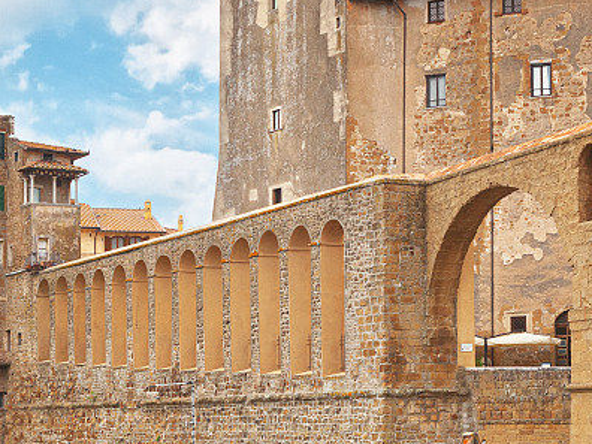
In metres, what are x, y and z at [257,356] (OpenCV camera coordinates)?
(-0.88, 3.12, 31.18)

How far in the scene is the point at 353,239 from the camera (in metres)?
26.9

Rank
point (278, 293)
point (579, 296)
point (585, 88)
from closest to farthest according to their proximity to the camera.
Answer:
point (579, 296), point (278, 293), point (585, 88)

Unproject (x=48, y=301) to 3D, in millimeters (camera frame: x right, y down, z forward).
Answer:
(-8816, 2820, 48229)

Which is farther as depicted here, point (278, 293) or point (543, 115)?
point (543, 115)

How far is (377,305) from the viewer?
26082 millimetres

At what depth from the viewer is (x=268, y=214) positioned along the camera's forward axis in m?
30.9

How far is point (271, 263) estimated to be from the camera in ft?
103

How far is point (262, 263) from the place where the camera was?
31.2 meters

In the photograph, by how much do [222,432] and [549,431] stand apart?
10758 mm

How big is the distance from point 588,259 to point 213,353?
44.9 ft

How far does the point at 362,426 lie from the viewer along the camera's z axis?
86.2 ft

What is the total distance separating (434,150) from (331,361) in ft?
44.5

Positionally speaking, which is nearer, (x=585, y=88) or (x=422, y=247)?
(x=422, y=247)

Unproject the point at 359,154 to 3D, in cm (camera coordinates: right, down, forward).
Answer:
(193, -205, 4054)

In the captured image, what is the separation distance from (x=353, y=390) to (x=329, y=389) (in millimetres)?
1225

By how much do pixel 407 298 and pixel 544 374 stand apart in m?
3.35

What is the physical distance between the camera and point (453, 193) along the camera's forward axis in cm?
2554

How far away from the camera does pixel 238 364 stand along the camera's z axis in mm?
32193

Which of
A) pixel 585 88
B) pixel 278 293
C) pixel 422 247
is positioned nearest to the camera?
pixel 422 247

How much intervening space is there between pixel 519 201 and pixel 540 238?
1332 millimetres

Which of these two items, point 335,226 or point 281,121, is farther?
point 281,121

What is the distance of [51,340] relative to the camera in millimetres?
47279
